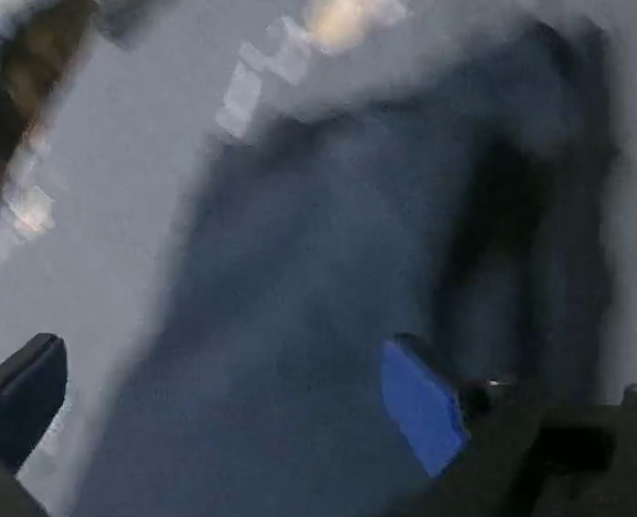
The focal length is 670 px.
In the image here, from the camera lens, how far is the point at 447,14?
325mm

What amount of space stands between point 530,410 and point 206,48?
55.7 centimetres

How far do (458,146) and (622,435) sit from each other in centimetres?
14.6

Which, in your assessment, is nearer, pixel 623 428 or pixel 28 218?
pixel 623 428

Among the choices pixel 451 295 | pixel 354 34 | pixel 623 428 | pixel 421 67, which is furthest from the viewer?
pixel 354 34

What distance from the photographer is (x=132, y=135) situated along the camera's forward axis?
2.035 feet

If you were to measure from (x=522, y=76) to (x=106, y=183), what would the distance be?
47.1 cm

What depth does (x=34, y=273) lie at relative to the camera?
656mm

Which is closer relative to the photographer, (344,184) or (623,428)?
(623,428)

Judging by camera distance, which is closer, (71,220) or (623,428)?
(623,428)

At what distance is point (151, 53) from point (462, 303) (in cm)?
62.6

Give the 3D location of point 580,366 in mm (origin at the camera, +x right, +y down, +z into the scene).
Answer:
(74, 31, 178)

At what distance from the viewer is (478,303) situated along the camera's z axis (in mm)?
196

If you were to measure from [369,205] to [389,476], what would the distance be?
0.093 m

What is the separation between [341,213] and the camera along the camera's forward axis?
0.822 feet

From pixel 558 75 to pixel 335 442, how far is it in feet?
0.468

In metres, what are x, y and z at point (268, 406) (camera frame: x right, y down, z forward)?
(-0.018, 0.056, 0.249)

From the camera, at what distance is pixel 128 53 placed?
0.812 metres

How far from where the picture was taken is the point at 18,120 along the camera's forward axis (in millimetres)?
1239

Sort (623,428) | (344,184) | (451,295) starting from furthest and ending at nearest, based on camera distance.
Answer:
(344,184), (451,295), (623,428)

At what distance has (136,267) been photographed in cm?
45.9

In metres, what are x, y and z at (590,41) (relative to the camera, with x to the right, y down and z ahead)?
(0.102, -0.076, 0.226)

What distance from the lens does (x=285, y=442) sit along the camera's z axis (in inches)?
9.30
